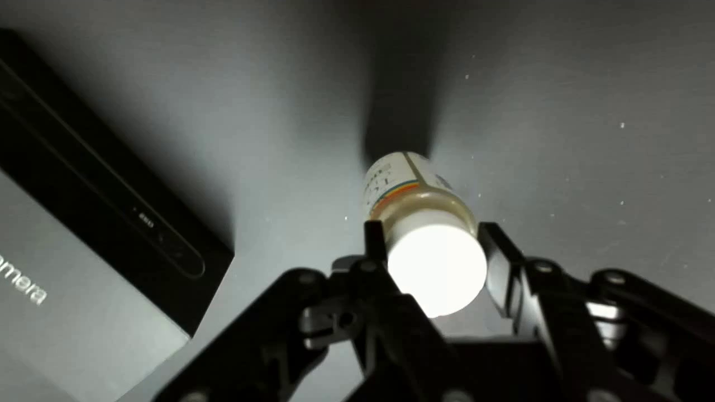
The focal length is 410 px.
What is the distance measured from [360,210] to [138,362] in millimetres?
167

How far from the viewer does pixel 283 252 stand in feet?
1.025

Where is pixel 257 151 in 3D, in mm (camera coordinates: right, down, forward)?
(-71, -36, 286)

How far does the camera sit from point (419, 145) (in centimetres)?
29.1

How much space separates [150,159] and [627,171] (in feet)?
1.131

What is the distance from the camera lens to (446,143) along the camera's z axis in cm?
29.1

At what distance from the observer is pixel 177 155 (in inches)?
11.17

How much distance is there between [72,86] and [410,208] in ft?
0.796

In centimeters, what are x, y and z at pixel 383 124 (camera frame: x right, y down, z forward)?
(1.7, -5.5, 28.4)

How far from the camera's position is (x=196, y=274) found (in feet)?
0.844

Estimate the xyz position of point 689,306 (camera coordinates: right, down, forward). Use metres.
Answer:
(0.086, 0.027, 0.107)

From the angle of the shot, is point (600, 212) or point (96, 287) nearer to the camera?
point (96, 287)

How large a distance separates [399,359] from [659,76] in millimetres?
307

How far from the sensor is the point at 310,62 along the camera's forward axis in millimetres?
268

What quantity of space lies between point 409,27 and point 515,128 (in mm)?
102

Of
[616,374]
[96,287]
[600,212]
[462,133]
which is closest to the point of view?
[616,374]

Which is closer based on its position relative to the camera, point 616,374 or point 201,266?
point 616,374

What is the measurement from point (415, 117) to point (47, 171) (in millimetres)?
215

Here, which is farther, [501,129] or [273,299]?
[501,129]

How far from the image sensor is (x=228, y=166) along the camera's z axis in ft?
0.946

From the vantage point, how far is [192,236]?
10.99 inches

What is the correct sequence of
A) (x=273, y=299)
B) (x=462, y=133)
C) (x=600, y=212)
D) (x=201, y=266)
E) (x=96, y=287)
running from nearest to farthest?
(x=273, y=299)
(x=96, y=287)
(x=201, y=266)
(x=462, y=133)
(x=600, y=212)

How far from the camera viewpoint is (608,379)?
73mm
